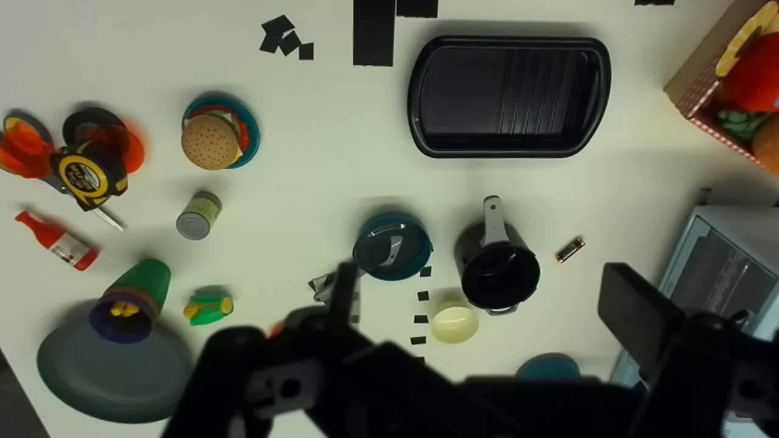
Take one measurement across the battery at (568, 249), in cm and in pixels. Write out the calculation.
Real size ~ 5.4 cm
Endpoints: (556, 260), (583, 238)
Apparent size = sqrt((583 - 556)**2 + (260 - 238)**2) = 35 px
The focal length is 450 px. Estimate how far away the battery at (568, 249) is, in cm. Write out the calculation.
Depth = focal length * real size / apparent size = 450 * 5.4 / 35 = 69.4 cm
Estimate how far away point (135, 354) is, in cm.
76.8
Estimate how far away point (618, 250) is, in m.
0.73
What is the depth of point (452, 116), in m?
0.60
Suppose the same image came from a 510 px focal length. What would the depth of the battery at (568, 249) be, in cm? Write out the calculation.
Depth = focal length * real size / apparent size = 510 * 5.4 / 35 = 78.7 cm
